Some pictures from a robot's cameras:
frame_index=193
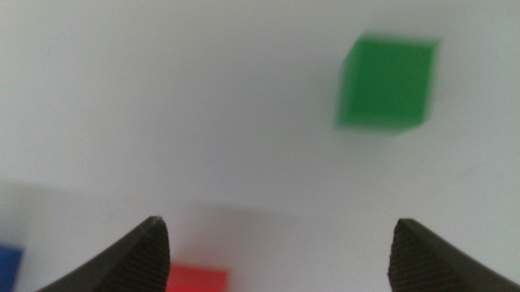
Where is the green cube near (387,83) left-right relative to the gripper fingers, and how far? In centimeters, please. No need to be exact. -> right by 7
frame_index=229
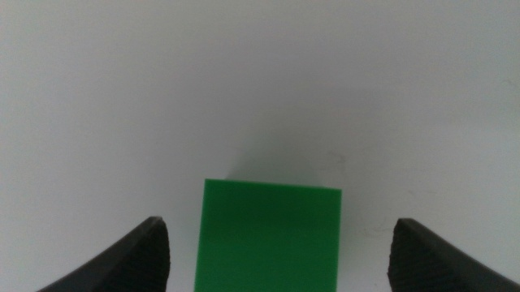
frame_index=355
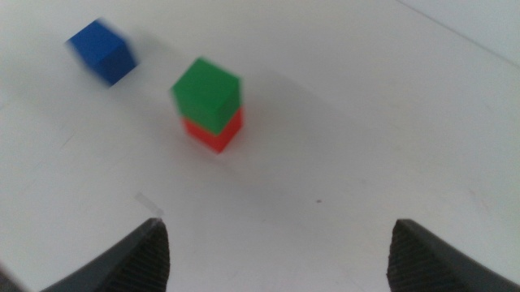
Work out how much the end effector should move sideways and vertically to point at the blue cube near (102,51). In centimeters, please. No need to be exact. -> left by 19 / up by 3
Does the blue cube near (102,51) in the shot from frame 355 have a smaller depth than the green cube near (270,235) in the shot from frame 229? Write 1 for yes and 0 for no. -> 0
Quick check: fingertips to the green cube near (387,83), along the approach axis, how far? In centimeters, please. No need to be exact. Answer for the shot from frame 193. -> 13
